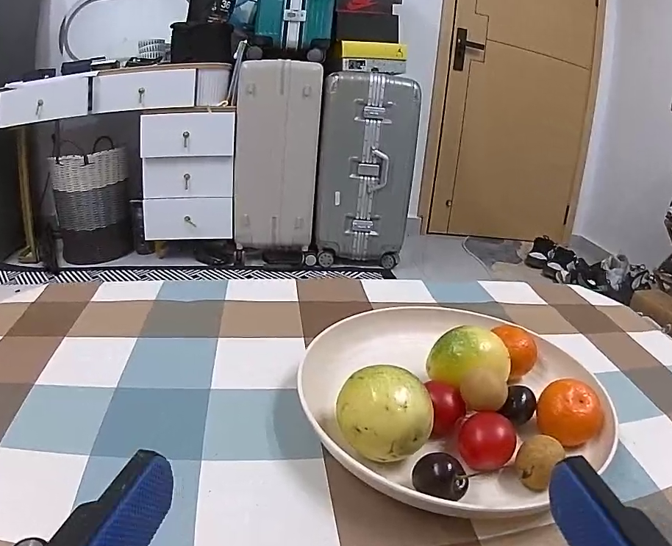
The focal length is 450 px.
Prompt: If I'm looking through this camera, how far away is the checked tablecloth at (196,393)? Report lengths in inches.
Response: It's about 10.8 in away.

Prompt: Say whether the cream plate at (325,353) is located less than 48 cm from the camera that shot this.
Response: yes

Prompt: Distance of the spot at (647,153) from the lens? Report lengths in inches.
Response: Its depth is about 74.6 in.

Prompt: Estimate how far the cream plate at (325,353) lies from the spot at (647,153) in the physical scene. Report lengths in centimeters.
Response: They're about 238.1 cm apart.

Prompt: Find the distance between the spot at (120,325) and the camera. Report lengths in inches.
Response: The spot at (120,325) sits about 13.5 in away.

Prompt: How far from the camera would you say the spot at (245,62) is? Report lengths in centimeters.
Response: 146.5 cm from the camera.

